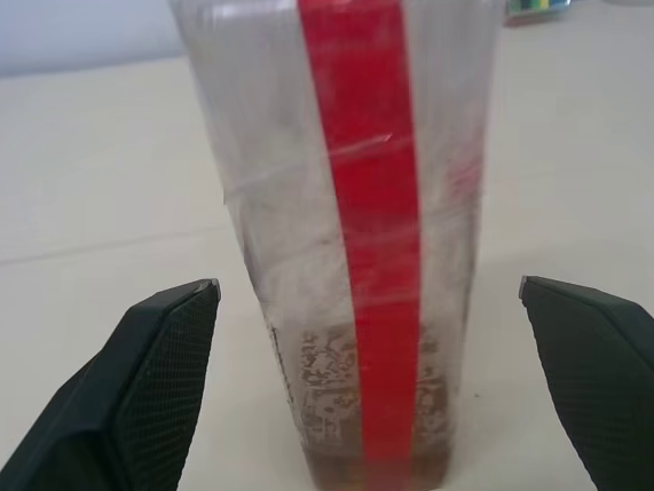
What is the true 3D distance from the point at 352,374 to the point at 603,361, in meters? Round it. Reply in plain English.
The point at 352,374 and the point at 603,361 are 0.05 m apart.
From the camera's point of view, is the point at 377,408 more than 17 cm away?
nope
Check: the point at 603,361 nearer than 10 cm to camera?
yep
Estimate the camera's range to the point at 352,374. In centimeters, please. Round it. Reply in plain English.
The point at 352,374 sits 11 cm from the camera.
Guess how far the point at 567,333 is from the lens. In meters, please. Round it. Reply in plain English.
From the lens, the point at 567,333 is about 0.08 m away.
